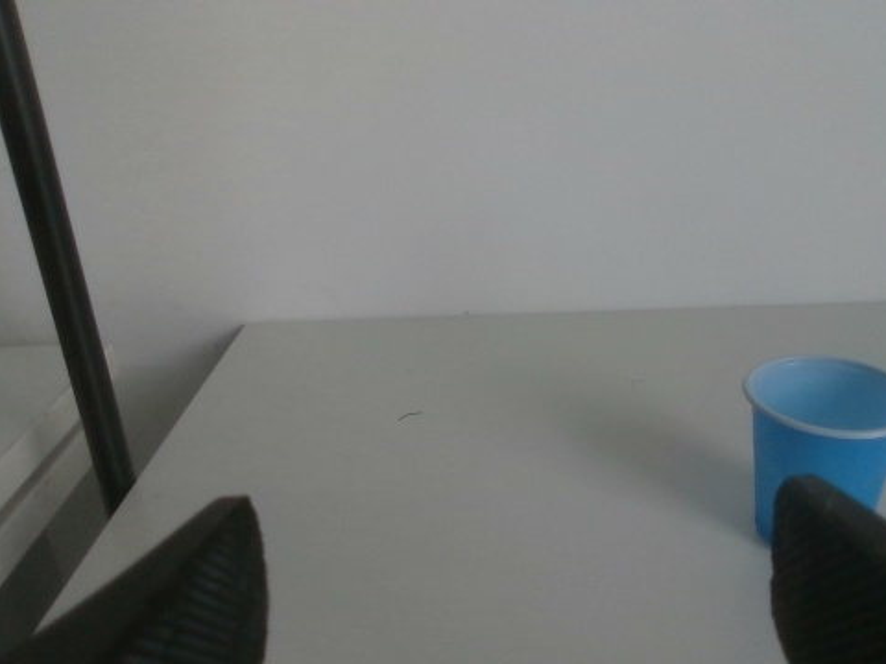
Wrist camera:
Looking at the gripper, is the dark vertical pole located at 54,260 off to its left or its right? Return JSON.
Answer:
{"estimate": "left"}
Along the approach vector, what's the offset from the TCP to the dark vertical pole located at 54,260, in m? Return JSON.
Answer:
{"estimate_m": 0.288}
